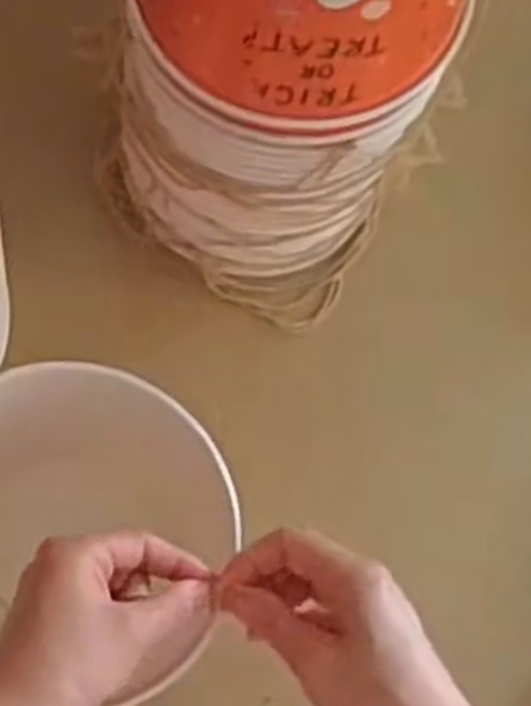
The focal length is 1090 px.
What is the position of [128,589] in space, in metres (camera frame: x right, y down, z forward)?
(-0.062, 0.106, 0.481)

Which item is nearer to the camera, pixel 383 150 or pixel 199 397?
pixel 383 150

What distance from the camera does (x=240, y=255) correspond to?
0.641m

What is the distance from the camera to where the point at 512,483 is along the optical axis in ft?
2.223

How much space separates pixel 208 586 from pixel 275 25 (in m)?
0.242

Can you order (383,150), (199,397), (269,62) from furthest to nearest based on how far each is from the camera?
1. (199,397)
2. (383,150)
3. (269,62)

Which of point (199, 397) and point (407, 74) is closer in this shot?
point (407, 74)

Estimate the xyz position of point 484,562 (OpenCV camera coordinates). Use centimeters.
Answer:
(12.8, 12.5, 66.2)

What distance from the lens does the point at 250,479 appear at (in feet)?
2.182

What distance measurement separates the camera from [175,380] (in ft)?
2.205

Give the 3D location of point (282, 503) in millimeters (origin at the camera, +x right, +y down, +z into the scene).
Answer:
(9, 91, 660)

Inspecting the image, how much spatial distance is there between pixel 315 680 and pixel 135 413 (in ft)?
0.823

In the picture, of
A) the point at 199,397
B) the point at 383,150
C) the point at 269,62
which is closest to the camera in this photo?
the point at 269,62

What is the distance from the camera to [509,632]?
0.650 meters

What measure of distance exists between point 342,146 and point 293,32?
0.298 ft

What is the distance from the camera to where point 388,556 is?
26.06 inches

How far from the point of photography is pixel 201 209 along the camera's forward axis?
0.621 meters

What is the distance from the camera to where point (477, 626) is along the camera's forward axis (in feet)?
2.138

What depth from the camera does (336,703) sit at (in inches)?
17.53

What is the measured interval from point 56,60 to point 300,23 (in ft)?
0.777

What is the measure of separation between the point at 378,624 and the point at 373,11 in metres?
0.245

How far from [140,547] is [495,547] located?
0.271 m

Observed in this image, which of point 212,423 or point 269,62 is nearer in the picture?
point 269,62
